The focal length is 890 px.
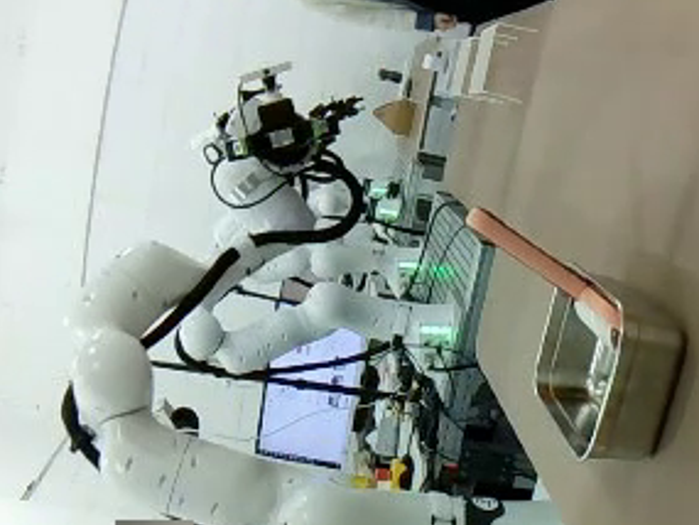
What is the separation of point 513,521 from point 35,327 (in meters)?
3.299

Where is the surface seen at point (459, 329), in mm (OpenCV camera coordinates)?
(272, 166, 2188)

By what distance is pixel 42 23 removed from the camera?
3727 millimetres

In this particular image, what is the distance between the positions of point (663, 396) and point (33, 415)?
389.3 cm

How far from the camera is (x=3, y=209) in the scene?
3.873 m

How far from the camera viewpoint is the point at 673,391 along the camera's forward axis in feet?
2.045

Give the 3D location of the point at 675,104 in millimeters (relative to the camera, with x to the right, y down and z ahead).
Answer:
(274, -142, 722)

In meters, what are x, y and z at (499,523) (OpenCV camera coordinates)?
(0.196, 0.349, 1.142)

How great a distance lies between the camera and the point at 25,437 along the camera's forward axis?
4.053m

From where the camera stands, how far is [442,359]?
227.5 cm

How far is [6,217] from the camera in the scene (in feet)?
12.722

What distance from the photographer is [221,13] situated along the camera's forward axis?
3.777 metres

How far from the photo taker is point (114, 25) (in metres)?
3.760

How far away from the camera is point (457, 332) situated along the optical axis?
218.1cm

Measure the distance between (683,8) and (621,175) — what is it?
0.172 meters
